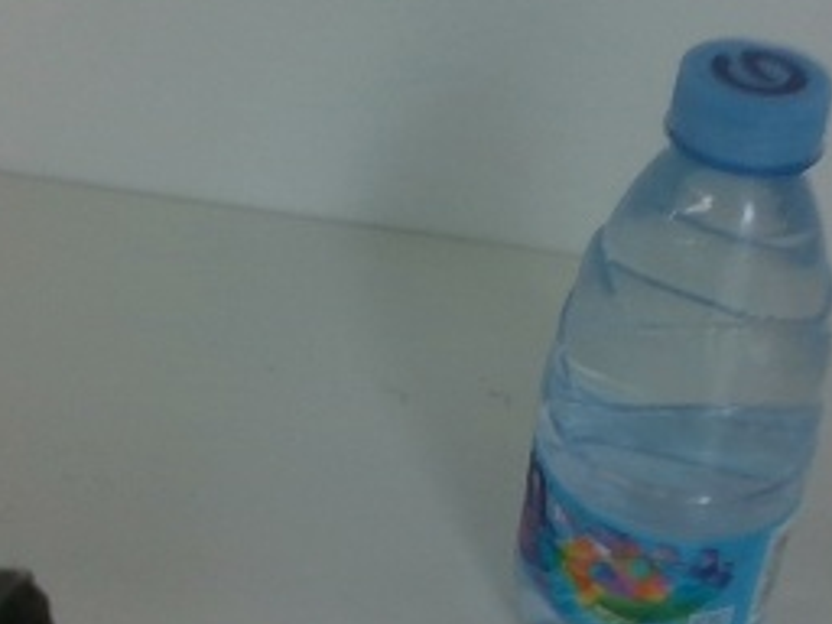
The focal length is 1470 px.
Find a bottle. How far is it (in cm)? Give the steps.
Pixel: (690, 359)
Endpoints: (556, 344), (819, 390)
Apparent size = √((819 − 556)² + (390 − 344)²) = 267 px
True size ≈ 6.0 cm
Depth = focal length × true size / apparent size = 1470 × 6.0 / 267 = 33.0 cm
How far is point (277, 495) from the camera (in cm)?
42.8
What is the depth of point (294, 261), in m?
0.53
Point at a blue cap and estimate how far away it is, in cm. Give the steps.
Pixel: (745, 118)
Endpoints: (674, 90), (823, 123)
Apparent size = √((823 − 674)² + (123 − 90)²) = 153 px
True size ≈ 3.0 cm
Depth = focal length × true size / apparent size = 1470 × 3.0 / 153 = 28.8 cm
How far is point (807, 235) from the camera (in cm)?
32.0
